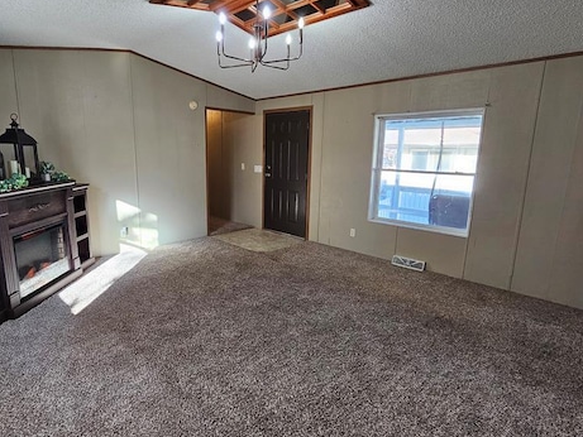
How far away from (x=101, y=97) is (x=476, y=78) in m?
4.36

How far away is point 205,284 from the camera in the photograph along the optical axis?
3553mm

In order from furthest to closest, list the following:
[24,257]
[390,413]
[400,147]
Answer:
[400,147], [24,257], [390,413]

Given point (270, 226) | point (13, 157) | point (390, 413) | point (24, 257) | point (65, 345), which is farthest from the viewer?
point (270, 226)

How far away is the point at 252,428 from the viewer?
5.75 ft

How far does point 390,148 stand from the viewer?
4614 mm

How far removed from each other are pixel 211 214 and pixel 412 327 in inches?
203

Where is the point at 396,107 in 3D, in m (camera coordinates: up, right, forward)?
(1.39, 1.30, 4.35)

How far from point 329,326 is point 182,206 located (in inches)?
127

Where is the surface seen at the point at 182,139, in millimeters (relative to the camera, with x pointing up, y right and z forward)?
(1195, -1664, 4924)

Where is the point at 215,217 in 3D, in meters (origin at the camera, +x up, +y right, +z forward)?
(0.01, -1.63, 6.94)

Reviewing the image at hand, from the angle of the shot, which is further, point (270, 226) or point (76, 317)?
point (270, 226)

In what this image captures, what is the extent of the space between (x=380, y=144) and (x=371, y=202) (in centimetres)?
79

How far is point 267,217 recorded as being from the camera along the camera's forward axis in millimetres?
6100

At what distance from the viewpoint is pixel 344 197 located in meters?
5.02

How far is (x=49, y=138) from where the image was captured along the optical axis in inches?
148

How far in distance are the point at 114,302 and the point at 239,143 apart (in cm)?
397

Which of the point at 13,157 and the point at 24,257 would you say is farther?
the point at 13,157

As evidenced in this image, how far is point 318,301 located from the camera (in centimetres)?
332

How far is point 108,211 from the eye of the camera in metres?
4.29

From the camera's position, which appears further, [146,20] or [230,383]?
[146,20]

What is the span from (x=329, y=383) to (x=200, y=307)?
142cm

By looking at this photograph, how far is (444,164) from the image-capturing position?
13.8 ft
